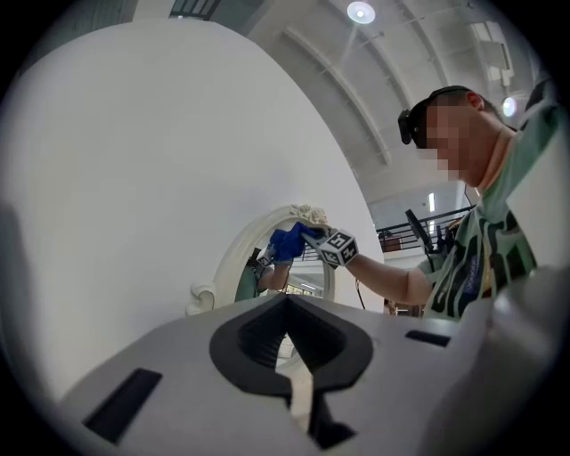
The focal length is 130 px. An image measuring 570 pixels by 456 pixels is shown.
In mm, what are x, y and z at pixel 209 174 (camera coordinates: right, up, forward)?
(-220, 157, 344)

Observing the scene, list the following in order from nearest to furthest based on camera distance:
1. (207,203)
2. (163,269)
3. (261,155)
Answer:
(163,269) → (207,203) → (261,155)

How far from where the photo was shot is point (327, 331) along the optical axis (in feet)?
0.21

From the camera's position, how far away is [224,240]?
0.34 metres

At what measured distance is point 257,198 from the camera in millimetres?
442

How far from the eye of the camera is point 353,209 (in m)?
1.08

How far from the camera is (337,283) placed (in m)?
0.61

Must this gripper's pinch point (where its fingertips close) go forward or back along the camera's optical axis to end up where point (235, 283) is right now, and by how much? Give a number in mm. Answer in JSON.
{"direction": "forward", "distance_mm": 188}

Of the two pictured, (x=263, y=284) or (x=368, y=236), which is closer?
(x=263, y=284)

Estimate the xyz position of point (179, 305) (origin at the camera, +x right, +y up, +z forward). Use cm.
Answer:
(-23.9, -17.5, 23.0)

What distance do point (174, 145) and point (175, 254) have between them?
30.4 centimetres

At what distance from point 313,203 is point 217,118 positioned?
0.56 meters

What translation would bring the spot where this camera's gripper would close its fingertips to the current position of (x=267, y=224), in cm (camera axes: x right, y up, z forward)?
(-6.3, 6.3, 29.2)

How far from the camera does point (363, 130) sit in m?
3.45

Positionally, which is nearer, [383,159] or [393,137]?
[393,137]

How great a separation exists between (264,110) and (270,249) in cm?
72.2

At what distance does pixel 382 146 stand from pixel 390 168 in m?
0.88

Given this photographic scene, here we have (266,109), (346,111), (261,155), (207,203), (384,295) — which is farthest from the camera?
(346,111)

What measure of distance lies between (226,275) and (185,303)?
0.12 m

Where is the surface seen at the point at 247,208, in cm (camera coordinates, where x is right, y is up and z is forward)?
(-12.0, 6.0, 40.6)

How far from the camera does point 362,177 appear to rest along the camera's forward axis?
4.59 metres

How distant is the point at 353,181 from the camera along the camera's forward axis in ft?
4.35

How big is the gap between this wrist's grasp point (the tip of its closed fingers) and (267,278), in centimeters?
32.8

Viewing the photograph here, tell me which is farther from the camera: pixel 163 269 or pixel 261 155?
pixel 261 155

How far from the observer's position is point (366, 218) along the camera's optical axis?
4.431 ft

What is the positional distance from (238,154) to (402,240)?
15.319 ft

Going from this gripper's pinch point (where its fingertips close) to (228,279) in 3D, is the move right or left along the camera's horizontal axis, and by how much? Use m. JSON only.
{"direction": "left", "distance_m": 0.143}
